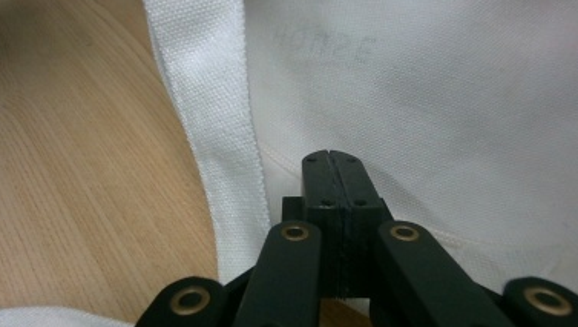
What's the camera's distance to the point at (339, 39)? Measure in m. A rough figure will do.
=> 0.13 m
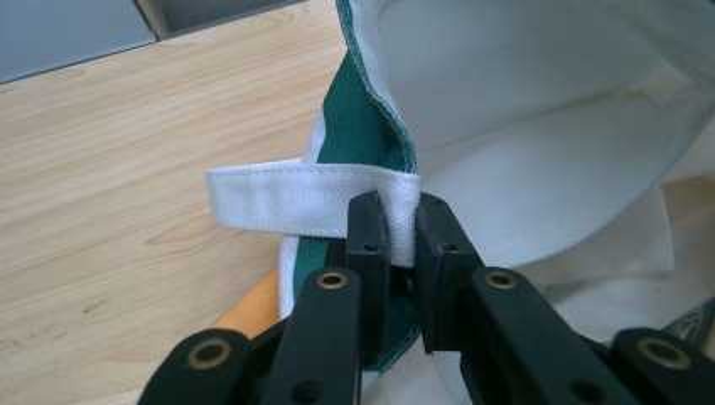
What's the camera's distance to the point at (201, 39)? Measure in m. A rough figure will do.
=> 0.29 m
